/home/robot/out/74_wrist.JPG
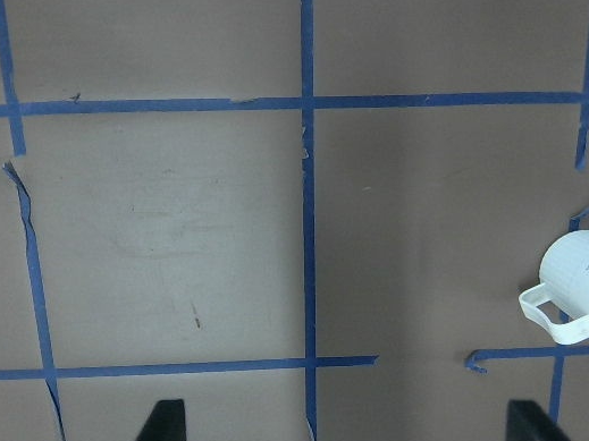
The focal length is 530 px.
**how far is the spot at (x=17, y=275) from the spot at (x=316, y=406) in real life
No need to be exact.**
Approximately 30 cm.

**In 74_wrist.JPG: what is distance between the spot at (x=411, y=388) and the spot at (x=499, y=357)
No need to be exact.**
Approximately 9 cm.

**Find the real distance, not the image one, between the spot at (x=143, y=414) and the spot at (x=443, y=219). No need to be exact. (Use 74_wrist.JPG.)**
Approximately 33 cm.

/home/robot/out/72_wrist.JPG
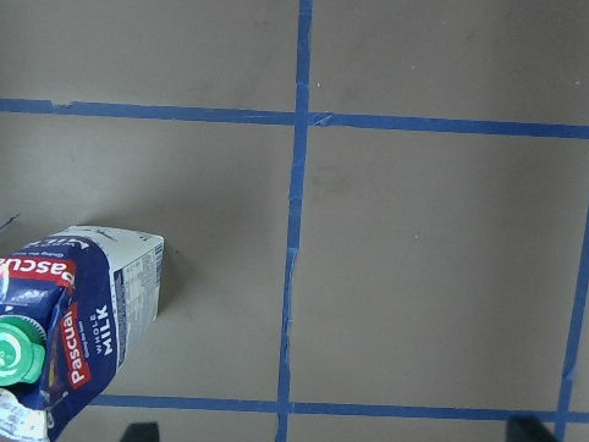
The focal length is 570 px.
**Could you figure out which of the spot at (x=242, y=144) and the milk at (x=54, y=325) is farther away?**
The spot at (x=242, y=144).

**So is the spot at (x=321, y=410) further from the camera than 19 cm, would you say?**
Yes.

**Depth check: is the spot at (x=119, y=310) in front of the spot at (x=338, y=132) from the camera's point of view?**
Yes.

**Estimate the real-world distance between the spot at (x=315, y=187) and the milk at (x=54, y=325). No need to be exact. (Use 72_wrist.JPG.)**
Approximately 23 cm.

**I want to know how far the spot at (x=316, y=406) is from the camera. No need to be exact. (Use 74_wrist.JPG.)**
Approximately 50 cm.

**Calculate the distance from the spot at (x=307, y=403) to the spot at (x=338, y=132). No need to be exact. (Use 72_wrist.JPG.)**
Approximately 23 cm.

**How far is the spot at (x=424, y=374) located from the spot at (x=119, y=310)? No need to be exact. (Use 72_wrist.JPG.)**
Approximately 26 cm.

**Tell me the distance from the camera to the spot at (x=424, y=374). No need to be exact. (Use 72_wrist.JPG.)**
Approximately 47 cm.

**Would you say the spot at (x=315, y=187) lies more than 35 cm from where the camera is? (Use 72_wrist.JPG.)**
Yes.

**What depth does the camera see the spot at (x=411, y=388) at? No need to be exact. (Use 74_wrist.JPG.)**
Approximately 50 cm.

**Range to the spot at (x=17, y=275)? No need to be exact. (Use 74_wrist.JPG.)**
Approximately 46 cm.

